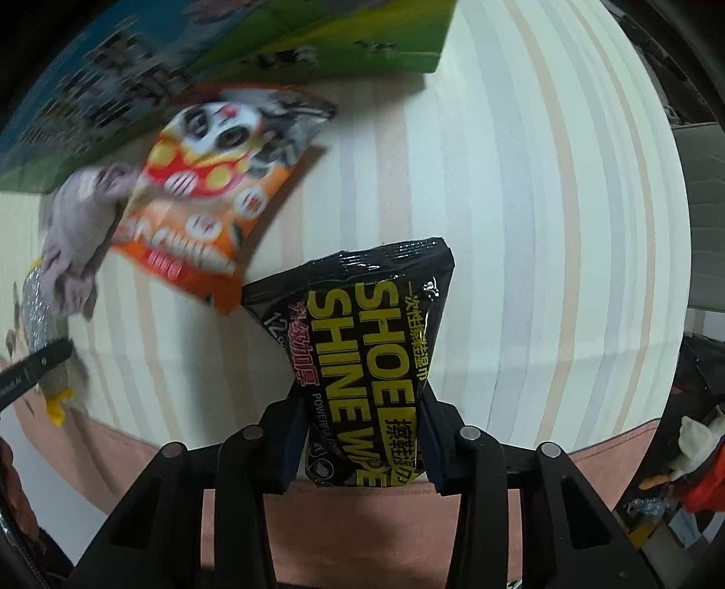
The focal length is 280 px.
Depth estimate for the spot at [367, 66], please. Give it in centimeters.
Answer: About 8.6 centimeters from the camera.
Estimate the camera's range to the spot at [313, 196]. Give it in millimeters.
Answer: 101 millimeters, roughly.
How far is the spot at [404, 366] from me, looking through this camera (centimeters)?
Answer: The camera is 8.4 centimeters from the spot at [404, 366].
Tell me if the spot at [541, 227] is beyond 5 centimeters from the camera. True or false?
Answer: true
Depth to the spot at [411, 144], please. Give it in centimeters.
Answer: About 9.6 centimeters.
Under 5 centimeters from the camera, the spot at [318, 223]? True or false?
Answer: false
